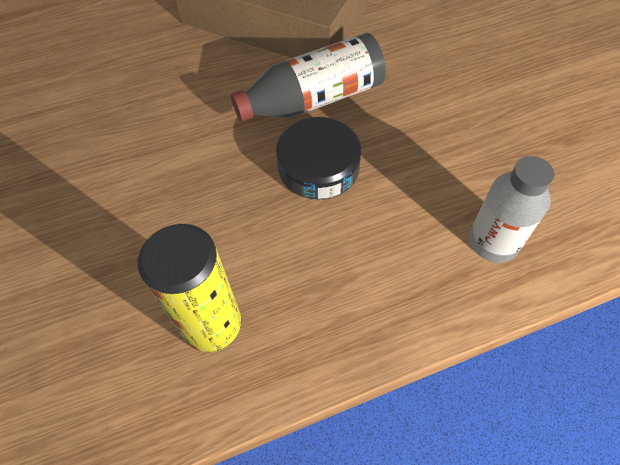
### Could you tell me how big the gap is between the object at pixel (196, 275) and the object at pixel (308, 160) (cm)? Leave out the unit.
12.8

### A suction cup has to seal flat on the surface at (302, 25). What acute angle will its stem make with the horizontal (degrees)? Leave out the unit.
0

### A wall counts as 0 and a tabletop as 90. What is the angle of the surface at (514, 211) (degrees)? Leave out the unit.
28

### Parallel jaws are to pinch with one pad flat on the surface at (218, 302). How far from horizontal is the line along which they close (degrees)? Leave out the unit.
0

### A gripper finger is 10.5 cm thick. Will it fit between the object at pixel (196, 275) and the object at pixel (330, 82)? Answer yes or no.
yes

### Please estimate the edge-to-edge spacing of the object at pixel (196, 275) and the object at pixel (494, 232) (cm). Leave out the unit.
22.7

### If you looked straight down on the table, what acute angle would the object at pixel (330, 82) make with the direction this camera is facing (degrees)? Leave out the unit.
67

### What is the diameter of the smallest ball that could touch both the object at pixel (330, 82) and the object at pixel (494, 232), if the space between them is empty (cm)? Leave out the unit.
18.8

